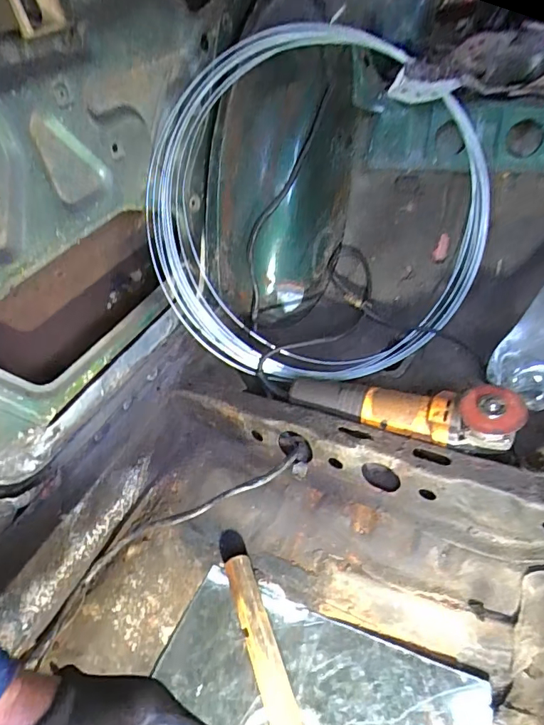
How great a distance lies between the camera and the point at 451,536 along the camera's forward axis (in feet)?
1.769

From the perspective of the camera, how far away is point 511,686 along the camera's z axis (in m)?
0.451

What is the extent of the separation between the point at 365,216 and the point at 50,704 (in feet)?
2.389

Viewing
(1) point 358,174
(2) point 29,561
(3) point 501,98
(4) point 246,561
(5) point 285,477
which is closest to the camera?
(2) point 29,561

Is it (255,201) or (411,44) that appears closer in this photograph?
(255,201)

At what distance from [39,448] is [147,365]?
18.5cm

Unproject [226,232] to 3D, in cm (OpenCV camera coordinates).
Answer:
(-7.1, -20.2, 75.0)

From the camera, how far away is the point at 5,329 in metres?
0.592

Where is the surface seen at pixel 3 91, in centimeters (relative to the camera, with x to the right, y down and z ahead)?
(-23.3, -23.5, 41.8)

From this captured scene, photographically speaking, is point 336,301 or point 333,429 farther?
point 336,301

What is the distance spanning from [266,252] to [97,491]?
0.410 meters

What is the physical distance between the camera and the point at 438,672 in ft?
1.560

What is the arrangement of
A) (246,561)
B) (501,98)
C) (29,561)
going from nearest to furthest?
(29,561), (246,561), (501,98)

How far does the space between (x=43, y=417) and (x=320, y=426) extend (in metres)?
0.311

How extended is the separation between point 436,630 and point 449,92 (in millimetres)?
704

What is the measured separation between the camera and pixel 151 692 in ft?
1.057

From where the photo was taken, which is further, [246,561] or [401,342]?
[401,342]

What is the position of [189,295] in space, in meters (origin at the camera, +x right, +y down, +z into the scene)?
(-0.116, -0.094, 0.682)

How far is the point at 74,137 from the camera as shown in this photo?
19.78 inches

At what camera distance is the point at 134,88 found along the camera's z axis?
1.792 feet

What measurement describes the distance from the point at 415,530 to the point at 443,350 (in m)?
0.267

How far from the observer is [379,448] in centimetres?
53.7

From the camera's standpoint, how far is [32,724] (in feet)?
0.901
